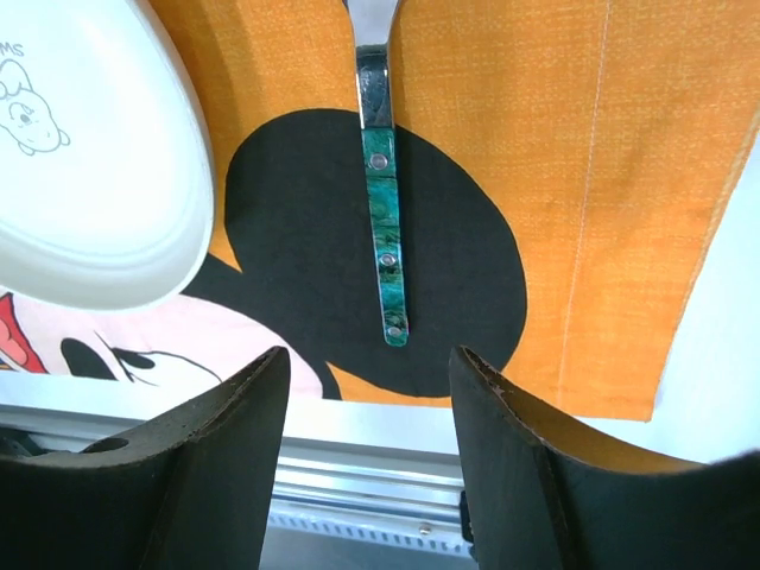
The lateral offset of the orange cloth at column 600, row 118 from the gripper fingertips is 0.077 metres right.
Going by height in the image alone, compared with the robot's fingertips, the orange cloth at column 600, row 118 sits higher.
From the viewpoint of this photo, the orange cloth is 0.152 metres away.
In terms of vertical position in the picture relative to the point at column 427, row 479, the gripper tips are further up.
